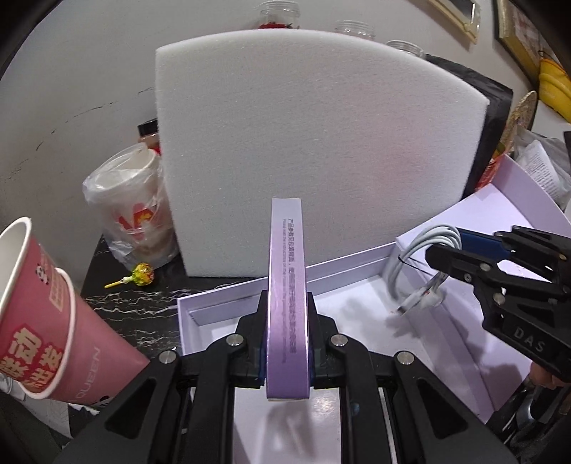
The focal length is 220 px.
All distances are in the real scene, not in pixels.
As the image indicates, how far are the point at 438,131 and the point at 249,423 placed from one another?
316 mm

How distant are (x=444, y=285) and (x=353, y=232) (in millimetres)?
111

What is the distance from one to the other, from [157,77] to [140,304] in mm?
233

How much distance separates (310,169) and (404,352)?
6.00 inches

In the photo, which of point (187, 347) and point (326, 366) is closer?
point (326, 366)

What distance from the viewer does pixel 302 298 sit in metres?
0.079

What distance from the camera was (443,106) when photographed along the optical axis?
137mm

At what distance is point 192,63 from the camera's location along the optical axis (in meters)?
0.114

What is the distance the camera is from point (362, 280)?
239mm

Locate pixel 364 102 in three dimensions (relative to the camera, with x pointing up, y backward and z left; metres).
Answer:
(0.111, -0.141, -0.064)

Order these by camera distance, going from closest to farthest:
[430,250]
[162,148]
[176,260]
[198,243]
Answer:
[430,250], [162,148], [198,243], [176,260]

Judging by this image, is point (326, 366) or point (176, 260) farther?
point (176, 260)

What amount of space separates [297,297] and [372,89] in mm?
165

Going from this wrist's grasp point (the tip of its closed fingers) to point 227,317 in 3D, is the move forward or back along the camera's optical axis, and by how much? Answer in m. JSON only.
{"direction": "forward", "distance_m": 0.068}

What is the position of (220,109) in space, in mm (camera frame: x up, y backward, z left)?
(102, -141, 49)

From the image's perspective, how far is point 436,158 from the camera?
17.3 cm

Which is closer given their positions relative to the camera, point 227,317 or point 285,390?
point 285,390

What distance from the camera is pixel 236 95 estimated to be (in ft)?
0.443

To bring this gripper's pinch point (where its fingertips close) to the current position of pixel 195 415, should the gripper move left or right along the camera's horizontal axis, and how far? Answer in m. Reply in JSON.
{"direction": "left", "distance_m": 0.024}

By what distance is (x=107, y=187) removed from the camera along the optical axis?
150 mm

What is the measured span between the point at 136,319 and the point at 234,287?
0.137 meters

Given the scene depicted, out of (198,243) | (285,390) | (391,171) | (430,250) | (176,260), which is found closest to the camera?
(285,390)

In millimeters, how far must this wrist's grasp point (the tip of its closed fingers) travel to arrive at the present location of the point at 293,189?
98

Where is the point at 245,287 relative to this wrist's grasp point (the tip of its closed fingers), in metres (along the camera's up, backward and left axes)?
(-0.003, -0.044, 0.032)

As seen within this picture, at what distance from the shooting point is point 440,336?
158mm

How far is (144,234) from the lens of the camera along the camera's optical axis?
207mm

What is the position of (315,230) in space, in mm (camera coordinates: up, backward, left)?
(11, -215, -30)
